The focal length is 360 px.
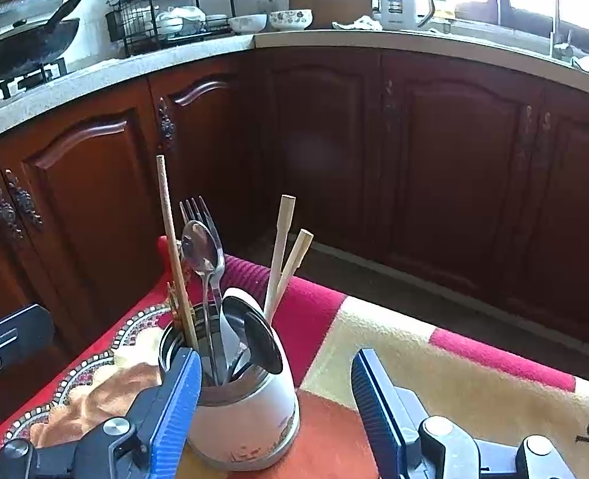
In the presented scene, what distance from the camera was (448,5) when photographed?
105.8 centimetres

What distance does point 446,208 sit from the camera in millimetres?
927

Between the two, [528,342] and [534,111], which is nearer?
[534,111]

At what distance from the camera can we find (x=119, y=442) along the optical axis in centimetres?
6.5

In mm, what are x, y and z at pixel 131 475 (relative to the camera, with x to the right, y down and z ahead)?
(-35, 51, 59)

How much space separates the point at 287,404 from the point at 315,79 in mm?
907

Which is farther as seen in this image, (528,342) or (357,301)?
(528,342)

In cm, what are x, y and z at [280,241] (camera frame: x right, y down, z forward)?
(-0.9, 0.1, 22.0)

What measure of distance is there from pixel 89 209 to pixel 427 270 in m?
0.968

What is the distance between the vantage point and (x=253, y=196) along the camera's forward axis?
123.1cm

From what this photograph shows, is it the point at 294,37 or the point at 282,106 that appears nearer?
the point at 294,37

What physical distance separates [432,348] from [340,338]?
0.294 ft

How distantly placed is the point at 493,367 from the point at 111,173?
2.645ft

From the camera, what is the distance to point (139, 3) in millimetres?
1037

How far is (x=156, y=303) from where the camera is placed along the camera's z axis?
450 millimetres

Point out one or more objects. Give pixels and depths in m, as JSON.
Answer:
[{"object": "white ceramic utensil holder", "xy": [242, 412], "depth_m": 0.212}]

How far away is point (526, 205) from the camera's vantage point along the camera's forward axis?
771 mm

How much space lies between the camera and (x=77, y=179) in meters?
0.666
